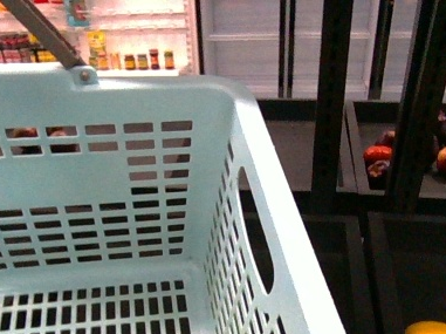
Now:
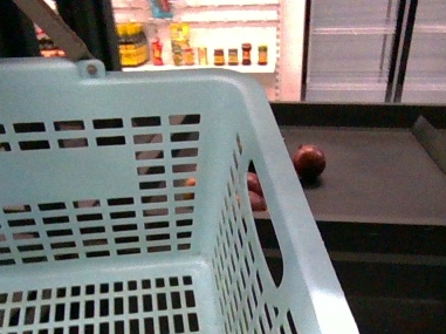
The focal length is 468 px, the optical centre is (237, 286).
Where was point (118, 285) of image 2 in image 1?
[110, 289]
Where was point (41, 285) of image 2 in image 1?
[32, 289]
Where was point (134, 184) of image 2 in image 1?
[126, 189]
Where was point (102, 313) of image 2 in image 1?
[94, 317]
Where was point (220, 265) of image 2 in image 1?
[212, 270]
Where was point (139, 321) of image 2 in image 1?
[131, 326]
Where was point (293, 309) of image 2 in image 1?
[283, 316]
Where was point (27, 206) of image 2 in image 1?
[19, 211]
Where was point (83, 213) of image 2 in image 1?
[75, 218]
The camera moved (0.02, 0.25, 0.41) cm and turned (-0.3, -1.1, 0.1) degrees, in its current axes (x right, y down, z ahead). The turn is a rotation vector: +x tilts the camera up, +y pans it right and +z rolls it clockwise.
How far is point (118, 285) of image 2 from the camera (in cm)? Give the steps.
Same point in image 1: (110, 289)
Lens distortion: small
Corrected for the turn = (110, 289) rotated by (0.3, 1.1, -0.1) degrees = (120, 287)
Disparity in x = 120 - 118 = 2 px, too small to triangulate
Depth ~ 47.5 cm
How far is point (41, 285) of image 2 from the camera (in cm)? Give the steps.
Same point in image 1: (32, 289)
Lens distortion: small
Corrected for the turn = (32, 289) rotated by (0.3, 1.1, -0.1) degrees = (43, 287)
Disparity in x = 43 - 41 = 2 px, too small to triangulate
Depth ~ 46.2 cm
